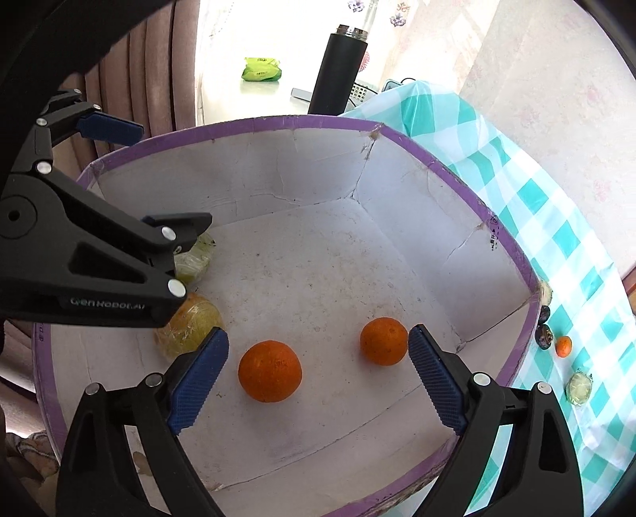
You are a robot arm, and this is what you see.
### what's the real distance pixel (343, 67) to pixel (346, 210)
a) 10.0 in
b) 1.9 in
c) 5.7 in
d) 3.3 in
a)

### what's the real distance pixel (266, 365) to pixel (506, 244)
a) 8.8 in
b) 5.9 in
a)

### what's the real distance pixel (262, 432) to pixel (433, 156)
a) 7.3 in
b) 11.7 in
b)

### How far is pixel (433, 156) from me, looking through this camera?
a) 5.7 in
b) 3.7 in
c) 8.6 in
c)

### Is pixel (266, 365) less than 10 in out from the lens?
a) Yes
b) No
a)

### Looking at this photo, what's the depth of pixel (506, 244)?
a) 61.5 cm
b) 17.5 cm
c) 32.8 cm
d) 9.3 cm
b)

